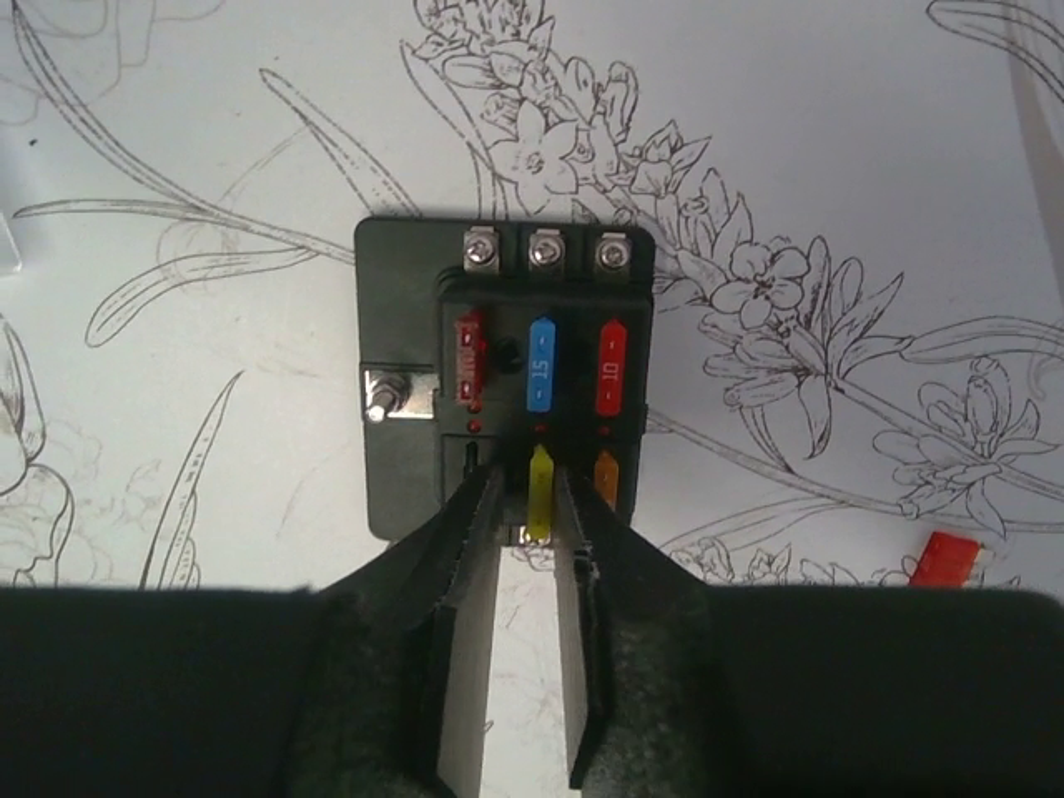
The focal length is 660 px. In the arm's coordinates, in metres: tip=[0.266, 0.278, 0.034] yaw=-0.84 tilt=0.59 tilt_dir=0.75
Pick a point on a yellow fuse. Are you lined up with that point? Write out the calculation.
Yellow fuse: at (539, 464)
Where the gripper would land: (513, 475)
Offset right in the image ≈ 0.006 m
Offset up in the image ≈ 0.005 m
Image right, in the arm's axes = (cos(yaw), sin(yaw)) = (cos(-0.84), sin(-0.84)) = (0.667, -0.745)
Image up, in the arm's axes = (-sin(yaw), cos(yaw)) = (0.745, 0.667)
Move = offset right × image right + offset up × image up = 0.006 × (0.667, -0.745) + 0.005 × (0.745, 0.667) = (0.008, -0.001) m
New position = tip + move = (0.266, 0.278) + (0.008, -0.001) = (0.274, 0.277) m
Distance to move = √(0.008² + (-0.001)²) = 0.008 m
Lined up (within 0.02 m)? 0.008 < 0.02, so yes
